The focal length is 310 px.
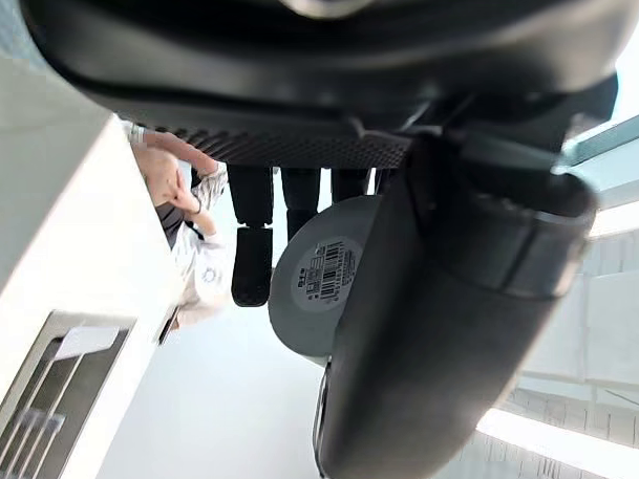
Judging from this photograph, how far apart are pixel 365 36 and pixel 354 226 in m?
0.07

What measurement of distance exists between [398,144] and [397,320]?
47mm

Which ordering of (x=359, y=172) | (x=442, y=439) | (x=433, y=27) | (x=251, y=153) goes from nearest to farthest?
(x=433, y=27) → (x=442, y=439) → (x=251, y=153) → (x=359, y=172)

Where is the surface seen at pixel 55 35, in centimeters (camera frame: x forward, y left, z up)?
(4.3, 3.5, 2.7)

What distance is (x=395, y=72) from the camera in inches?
1.69

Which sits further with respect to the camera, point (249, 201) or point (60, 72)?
point (249, 201)

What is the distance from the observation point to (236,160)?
0.10 metres

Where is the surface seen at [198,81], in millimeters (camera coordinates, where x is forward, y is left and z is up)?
(47, 17, 23)

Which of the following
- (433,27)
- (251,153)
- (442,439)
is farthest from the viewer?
(251,153)

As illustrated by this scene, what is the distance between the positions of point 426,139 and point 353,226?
0.206 ft

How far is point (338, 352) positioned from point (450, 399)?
0.02 meters

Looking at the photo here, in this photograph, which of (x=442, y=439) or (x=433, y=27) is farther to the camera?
(x=442, y=439)

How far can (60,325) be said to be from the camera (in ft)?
1.00

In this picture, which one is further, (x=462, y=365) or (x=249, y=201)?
(x=249, y=201)

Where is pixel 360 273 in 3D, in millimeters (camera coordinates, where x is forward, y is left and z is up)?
(63, -8, -7)

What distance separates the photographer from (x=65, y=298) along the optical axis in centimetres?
29.7

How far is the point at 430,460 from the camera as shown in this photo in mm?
66

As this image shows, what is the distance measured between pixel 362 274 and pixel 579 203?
35mm

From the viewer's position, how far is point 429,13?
1.51 inches

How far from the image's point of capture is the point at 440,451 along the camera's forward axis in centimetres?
6.4

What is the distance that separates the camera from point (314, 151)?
8.9cm

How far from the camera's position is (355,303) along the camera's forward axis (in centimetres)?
6.3
